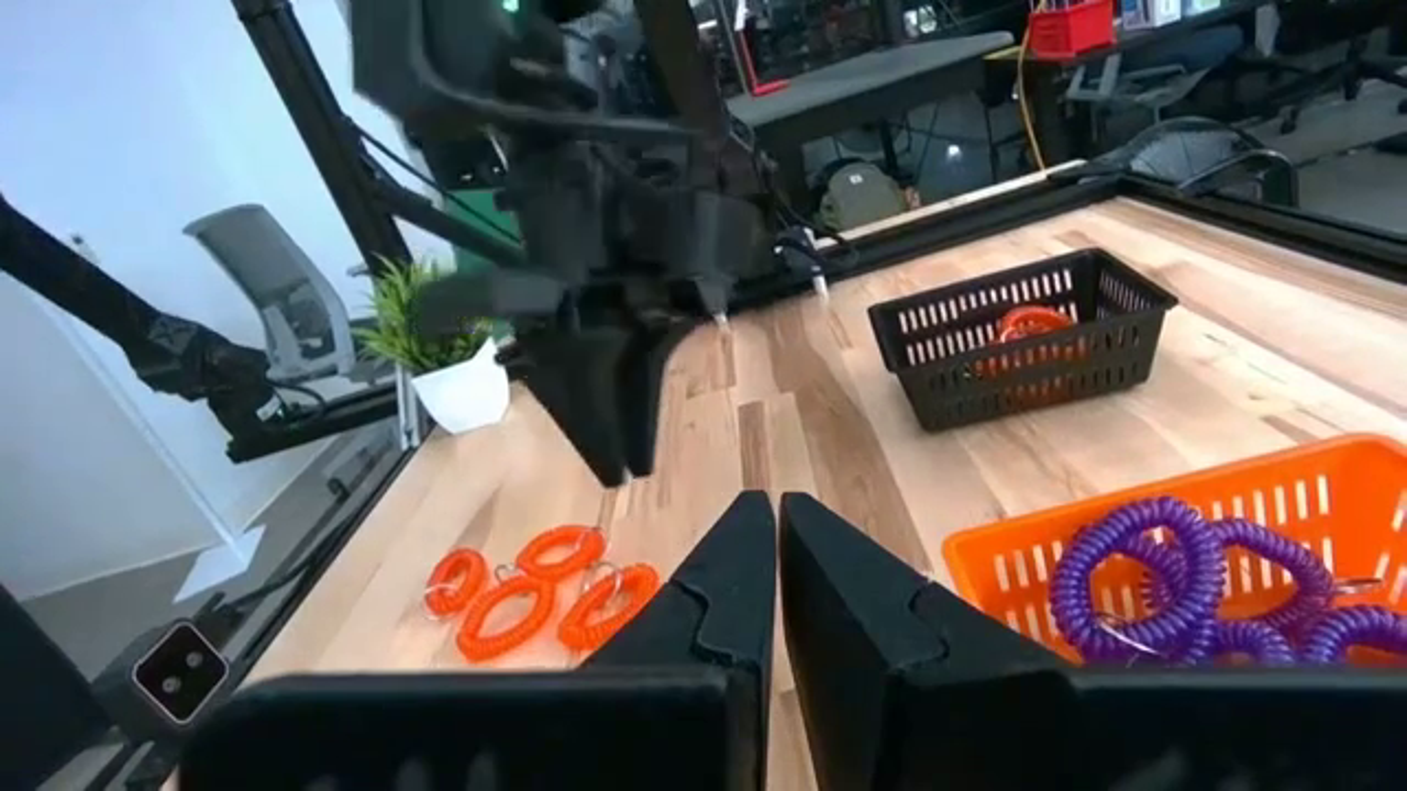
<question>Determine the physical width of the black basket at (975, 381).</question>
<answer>approx. 15 cm</answer>
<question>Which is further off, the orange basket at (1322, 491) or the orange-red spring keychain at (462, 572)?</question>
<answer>the orange-red spring keychain</answer>
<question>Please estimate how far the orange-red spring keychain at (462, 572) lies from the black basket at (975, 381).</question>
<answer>approx. 34 cm</answer>
